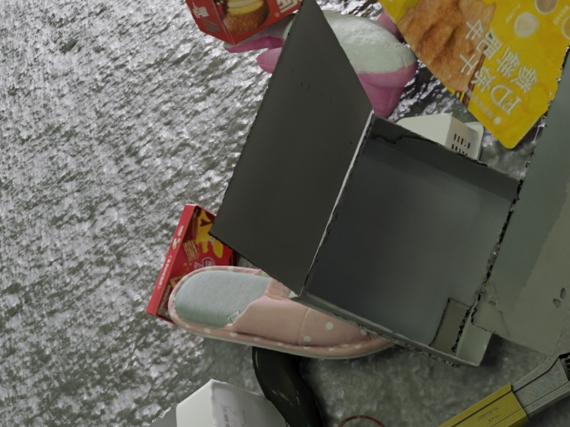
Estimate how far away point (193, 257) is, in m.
0.861
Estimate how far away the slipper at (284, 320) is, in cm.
73.9
